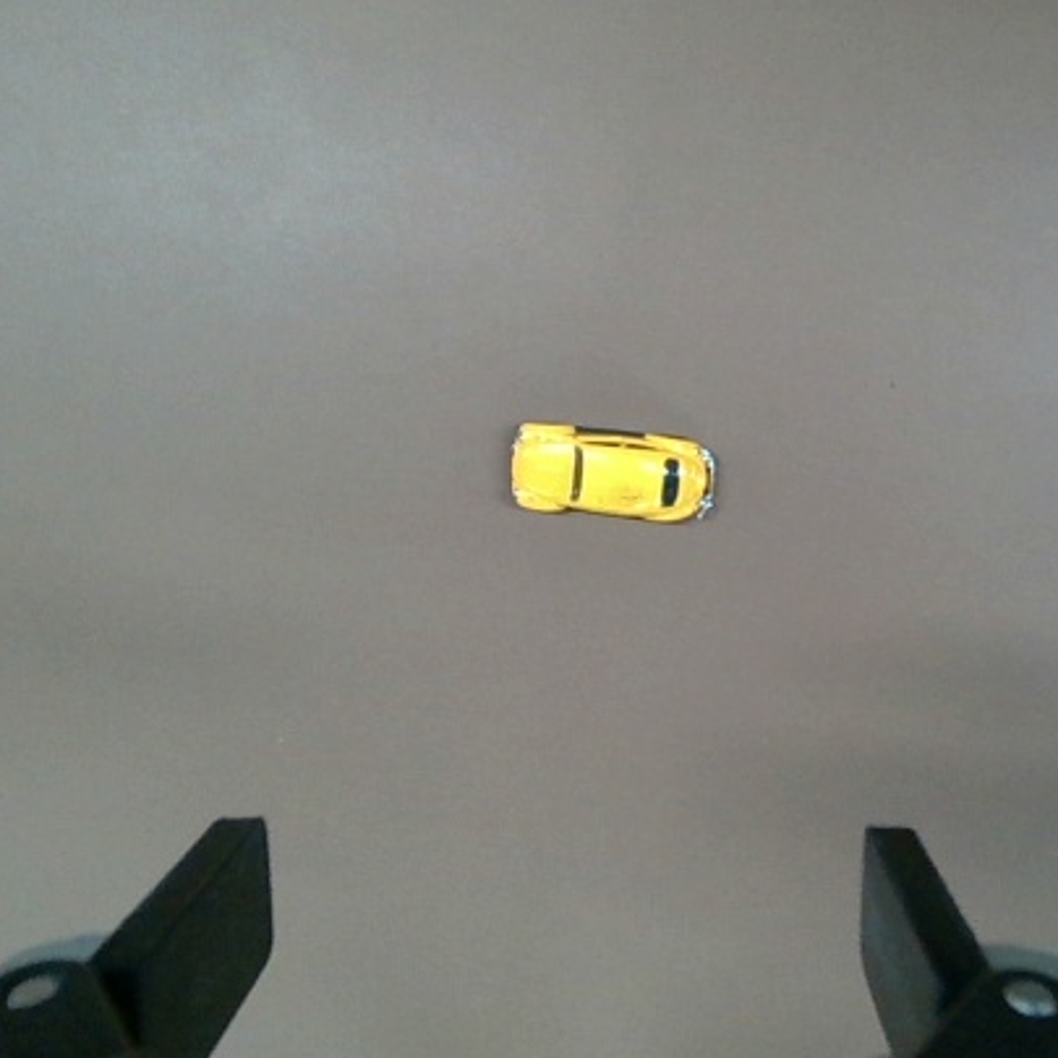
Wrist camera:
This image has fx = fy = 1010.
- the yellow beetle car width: 1.7in
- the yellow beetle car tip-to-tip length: 4.2in
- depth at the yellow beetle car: 20.8in
